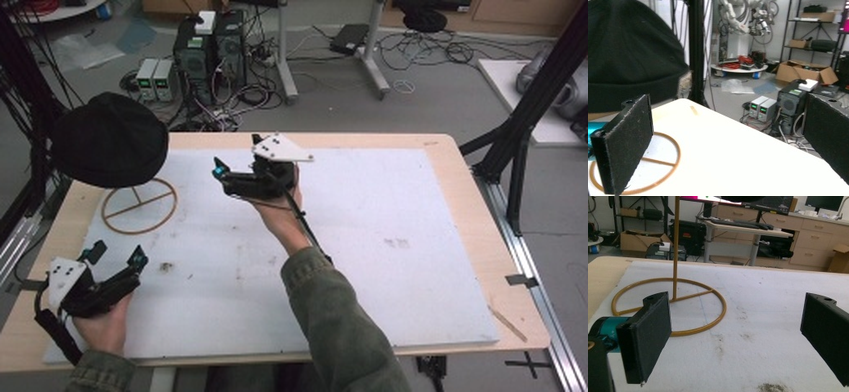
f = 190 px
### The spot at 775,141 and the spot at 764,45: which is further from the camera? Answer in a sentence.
Of the spot at 775,141 and the spot at 764,45, the camera is farther from the spot at 764,45.

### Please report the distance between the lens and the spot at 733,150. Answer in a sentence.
The spot at 733,150 appears at a camera distance of 0.38 metres.

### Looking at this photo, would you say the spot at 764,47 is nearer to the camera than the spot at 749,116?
No.

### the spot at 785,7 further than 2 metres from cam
Yes.

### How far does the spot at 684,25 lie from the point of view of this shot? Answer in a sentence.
The camera's distance to the spot at 684,25 comes out to 1.25 metres.

